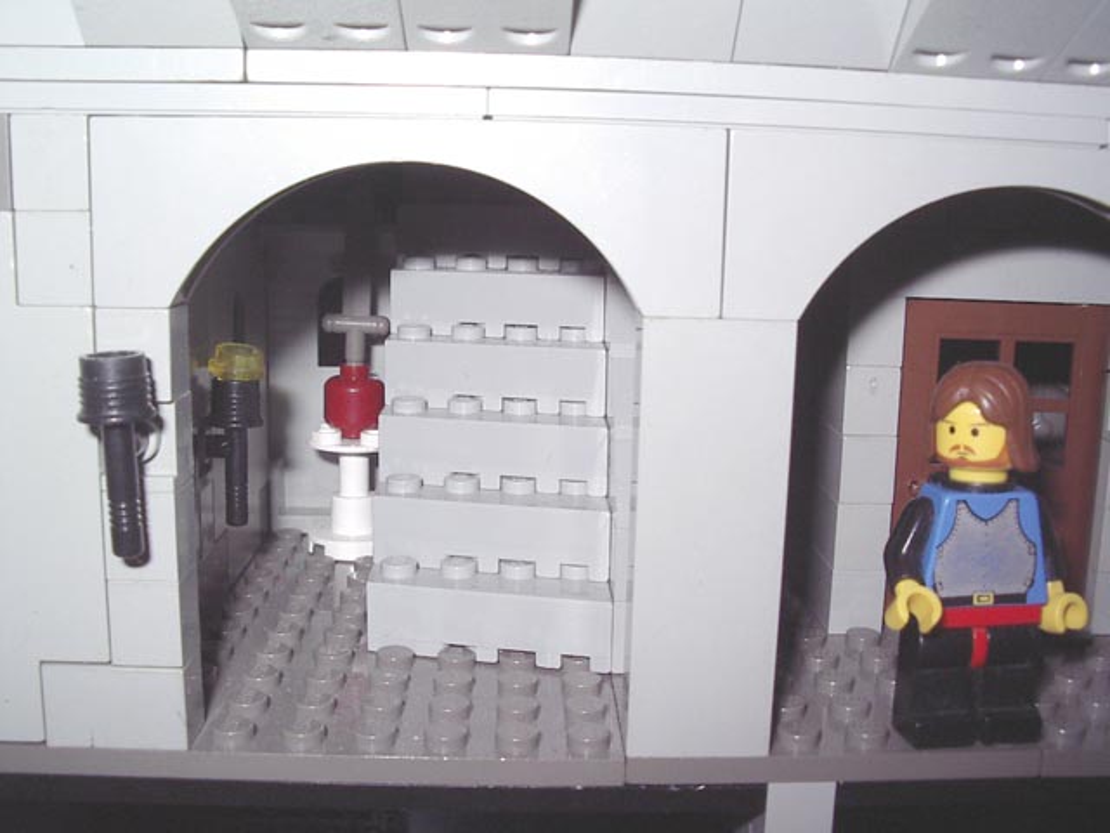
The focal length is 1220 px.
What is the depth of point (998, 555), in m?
0.131
